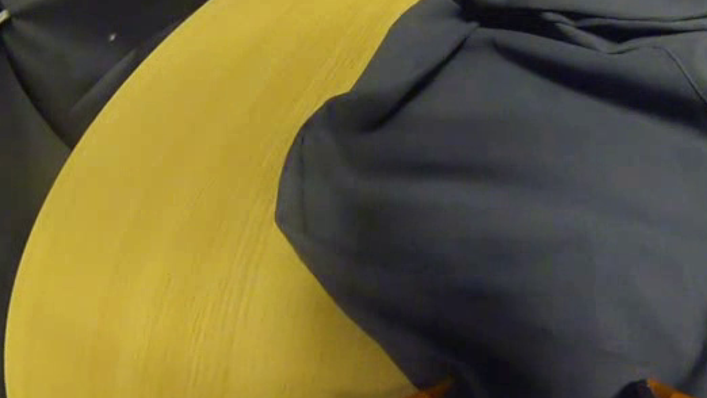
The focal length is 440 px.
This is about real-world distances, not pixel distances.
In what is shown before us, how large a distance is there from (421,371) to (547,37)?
0.200 metres

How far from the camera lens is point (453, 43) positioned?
0.229m

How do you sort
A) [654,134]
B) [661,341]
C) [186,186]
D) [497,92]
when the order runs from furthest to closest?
[186,186] → [497,92] → [654,134] → [661,341]

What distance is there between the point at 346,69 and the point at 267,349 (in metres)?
0.194

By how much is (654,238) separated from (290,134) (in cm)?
20.4

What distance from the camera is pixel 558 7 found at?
0.198 meters

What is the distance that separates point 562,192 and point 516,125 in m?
0.050

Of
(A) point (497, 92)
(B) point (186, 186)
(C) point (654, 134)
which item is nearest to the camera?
(C) point (654, 134)

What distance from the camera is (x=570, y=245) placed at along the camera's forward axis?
0.459 feet

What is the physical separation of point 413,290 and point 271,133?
15.5 centimetres

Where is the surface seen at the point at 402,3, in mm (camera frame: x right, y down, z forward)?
(25, -174, 315)

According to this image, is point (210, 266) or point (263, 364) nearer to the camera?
point (263, 364)

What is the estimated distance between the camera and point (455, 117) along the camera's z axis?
20.6 centimetres

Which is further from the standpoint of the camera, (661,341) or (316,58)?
(316,58)

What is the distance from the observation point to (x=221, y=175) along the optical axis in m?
0.264

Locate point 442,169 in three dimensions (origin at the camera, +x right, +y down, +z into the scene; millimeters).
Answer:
(39, -15, 189)

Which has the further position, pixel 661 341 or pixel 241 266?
pixel 241 266

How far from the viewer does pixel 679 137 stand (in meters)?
0.146

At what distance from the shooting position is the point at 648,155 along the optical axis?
0.150 m

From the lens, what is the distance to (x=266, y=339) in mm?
184

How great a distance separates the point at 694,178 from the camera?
0.135 metres

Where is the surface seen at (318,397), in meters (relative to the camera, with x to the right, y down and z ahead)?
(-0.021, 0.086, 0.159)
